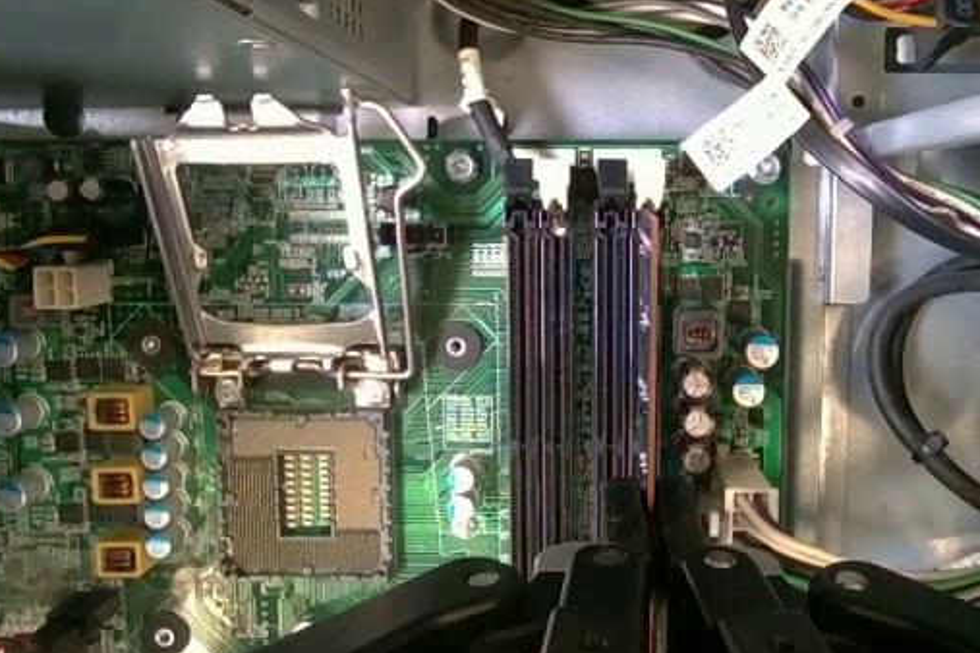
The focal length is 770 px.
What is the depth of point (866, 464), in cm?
20.4
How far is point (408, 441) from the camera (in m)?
0.189
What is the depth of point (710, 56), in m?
0.173
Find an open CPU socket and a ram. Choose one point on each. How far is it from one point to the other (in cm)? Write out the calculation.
Open CPU socket: at (306, 487), depth ≈ 18.9 cm
Ram: at (646, 377), depth ≈ 16.9 cm
Gap across the image ≈ 8.8 cm
Depth gap = 18.9 - 16.9 = 2.0 cm
Straight-line distance = √(gap across the image² + depth gap²) = √(8.8² + 2.0²) = 9.0 cm
